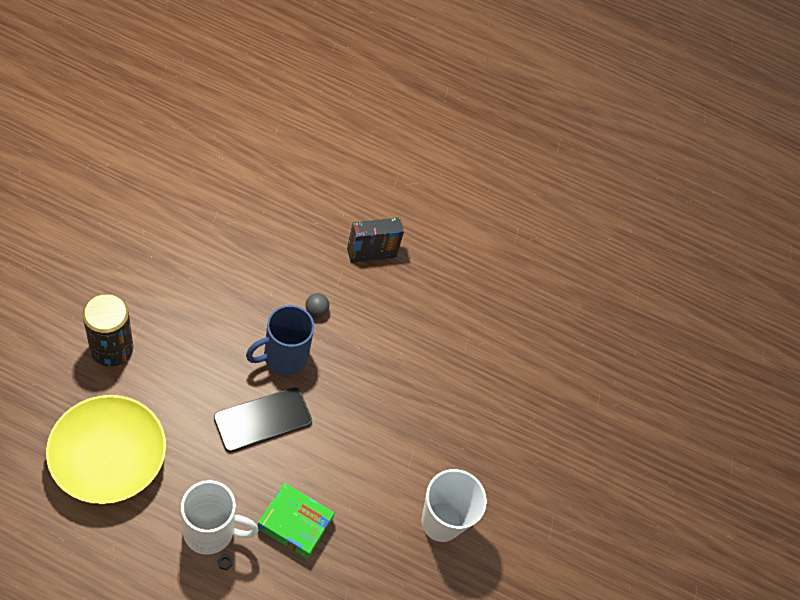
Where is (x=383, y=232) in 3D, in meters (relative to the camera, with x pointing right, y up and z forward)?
(-0.028, 0.113, 1.698)

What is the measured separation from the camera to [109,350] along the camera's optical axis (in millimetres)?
1536

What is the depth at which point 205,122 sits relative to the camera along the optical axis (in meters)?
1.855

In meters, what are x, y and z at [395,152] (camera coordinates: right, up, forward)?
(-0.008, 0.276, 1.893)

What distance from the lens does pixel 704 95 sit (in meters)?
2.101

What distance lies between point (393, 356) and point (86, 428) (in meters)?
0.496

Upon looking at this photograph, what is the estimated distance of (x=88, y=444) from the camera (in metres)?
1.515

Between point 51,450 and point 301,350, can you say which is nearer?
point 51,450

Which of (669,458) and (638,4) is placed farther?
(638,4)

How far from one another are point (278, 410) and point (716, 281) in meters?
0.847

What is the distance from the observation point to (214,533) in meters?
1.386

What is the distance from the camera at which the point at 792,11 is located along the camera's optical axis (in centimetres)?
227.9

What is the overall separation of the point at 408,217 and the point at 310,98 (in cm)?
31.5

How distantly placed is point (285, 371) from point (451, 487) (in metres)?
0.325

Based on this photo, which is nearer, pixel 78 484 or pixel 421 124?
pixel 78 484

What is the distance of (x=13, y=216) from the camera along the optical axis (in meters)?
1.692

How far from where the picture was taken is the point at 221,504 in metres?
1.477
